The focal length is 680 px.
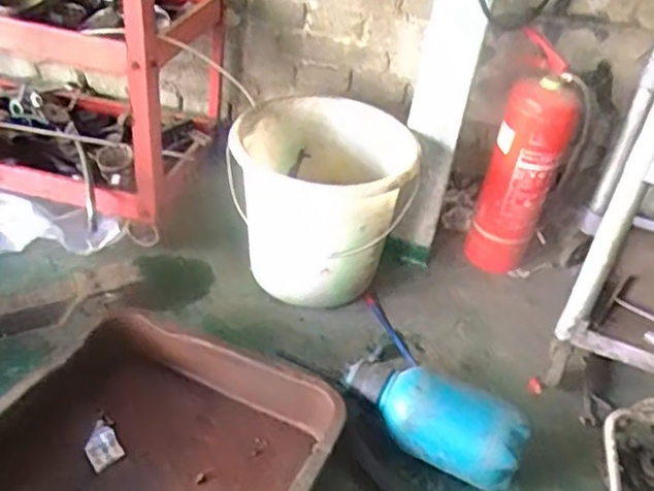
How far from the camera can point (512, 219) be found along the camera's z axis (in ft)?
4.466

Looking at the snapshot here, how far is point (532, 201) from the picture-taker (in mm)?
1331

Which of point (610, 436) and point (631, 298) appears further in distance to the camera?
point (631, 298)

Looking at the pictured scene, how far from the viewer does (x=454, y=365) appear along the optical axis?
1222 mm

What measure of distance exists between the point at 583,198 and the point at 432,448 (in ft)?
2.389

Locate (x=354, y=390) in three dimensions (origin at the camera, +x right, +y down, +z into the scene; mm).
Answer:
(41, 219, 1033)

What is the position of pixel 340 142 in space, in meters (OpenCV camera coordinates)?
(0.027, -0.199, 1.323)

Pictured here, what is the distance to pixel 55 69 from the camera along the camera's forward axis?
146.2 centimetres

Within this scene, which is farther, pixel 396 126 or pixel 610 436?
pixel 396 126

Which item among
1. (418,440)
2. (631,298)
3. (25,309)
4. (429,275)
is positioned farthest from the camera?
(429,275)

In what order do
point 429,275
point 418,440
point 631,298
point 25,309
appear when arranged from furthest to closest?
point 429,275, point 631,298, point 25,309, point 418,440

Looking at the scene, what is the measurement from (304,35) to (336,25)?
0.082 metres

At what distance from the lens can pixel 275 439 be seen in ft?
3.452

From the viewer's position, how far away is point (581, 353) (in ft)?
3.925

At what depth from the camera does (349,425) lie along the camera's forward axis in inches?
40.16

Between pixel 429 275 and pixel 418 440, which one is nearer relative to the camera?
pixel 418 440

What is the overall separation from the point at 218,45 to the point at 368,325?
0.641 meters

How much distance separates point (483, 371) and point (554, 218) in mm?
462

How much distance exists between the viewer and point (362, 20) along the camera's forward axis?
1361 mm

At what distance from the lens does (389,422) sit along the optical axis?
1009 millimetres

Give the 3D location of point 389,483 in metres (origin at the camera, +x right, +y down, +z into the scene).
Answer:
(0.091, 0.347, 0.999)

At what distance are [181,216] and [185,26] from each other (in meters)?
0.367

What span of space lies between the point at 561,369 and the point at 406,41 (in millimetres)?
714
